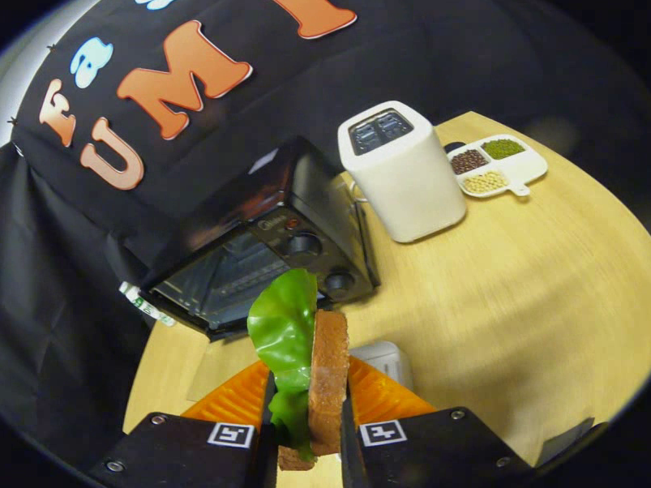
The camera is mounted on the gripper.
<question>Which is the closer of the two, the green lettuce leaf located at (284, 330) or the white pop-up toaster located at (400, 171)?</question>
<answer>The green lettuce leaf is in front.</answer>
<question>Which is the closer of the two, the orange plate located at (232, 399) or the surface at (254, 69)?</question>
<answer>The orange plate located at (232, 399) is in front.</answer>
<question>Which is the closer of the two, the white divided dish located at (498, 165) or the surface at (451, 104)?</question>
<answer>The white divided dish located at (498, 165) is in front.</answer>
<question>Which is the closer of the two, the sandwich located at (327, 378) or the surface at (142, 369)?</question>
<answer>The sandwich located at (327, 378) is in front.</answer>
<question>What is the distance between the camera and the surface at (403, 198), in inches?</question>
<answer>Approximately 11.9 in.</answer>
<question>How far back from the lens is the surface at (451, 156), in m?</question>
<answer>I'd say 0.402 m.</answer>
